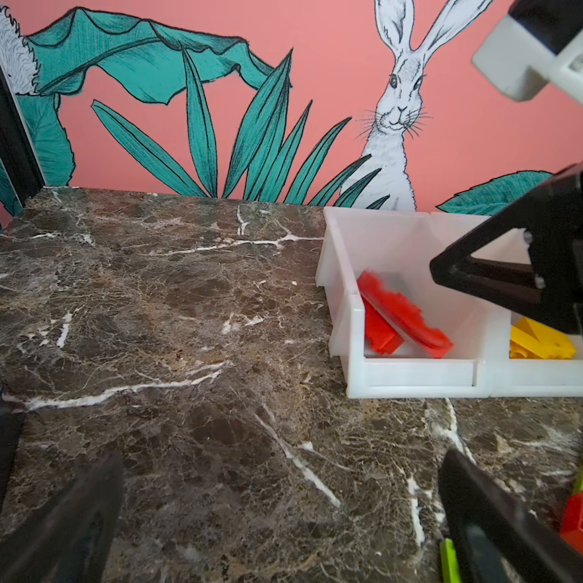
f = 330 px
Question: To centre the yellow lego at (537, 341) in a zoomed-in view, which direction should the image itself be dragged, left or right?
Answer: left

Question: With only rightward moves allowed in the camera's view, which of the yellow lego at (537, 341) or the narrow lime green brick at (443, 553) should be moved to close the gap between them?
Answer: the narrow lime green brick

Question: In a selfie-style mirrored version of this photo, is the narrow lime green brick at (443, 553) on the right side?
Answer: no

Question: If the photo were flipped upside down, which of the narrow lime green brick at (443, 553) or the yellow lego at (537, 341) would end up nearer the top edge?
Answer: the narrow lime green brick

